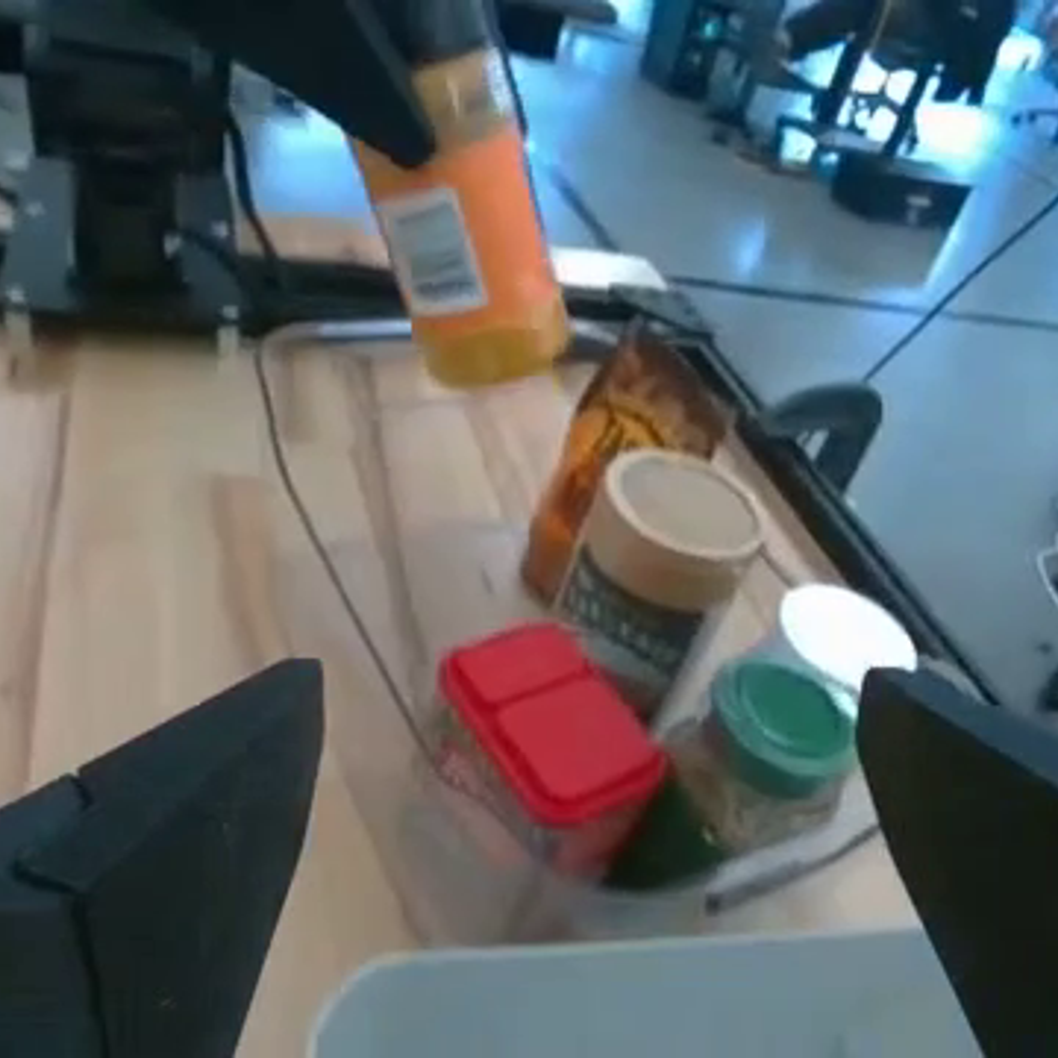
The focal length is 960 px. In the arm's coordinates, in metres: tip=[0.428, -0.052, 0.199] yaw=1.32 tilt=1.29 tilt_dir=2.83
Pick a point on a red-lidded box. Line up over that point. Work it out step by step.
Red-lidded box: pixel (551, 750)
Spot straight below the gripper: below the picture
Gap right in the picture ≈ 0.026 m
Gap up in the picture ≈ 0.101 m
Picture right, in the arm's axes = (cos(yaw), sin(yaw)) = (cos(1.32), sin(1.32)) = (0.248, 0.969)
Picture up, in the arm's axes = (-sin(yaw), cos(yaw)) = (-0.969, 0.248)
Move = gap right × picture right + gap up × picture up = 0.026 × (0.248, 0.969) + 0.101 × (-0.969, 0.248) = (-0.091, 0.050) m
New position = tip + move = (0.428, -0.052) + (-0.091, 0.050) = (0.337, -0.002) m
Length of the move = √((-0.091)² + 0.050²) = 0.104 m
Lined up to begin with (within 0.02 m)? 0.104 ≥ 0.02, so no
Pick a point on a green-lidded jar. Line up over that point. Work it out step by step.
Green-lidded jar: pixel (759, 753)
Spot straight below the gripper: below the picture
Gap right in the picture ≈ 0.076 m
Gap up in the picture ≈ 0.091 m
Picture right, in the arm's axes = (cos(yaw), sin(yaw)) = (cos(1.32), sin(1.32)) = (0.248, 0.969)
Picture up, in the arm's axes = (-sin(yaw), cos(yaw)) = (-0.969, 0.248)
Move = gap right × picture right + gap up × picture up = 0.076 × (0.248, 0.969) + 0.091 × (-0.969, 0.248) = (-0.069, 0.096) m
New position = tip + move = (0.428, -0.052) + (-0.069, 0.096) = (0.359, 0.044) m
Length of the move = √((-0.069)² + 0.096²) = 0.118 m
Lined up to begin with (within 0.02 m)? 0.118 ≥ 0.02, so no
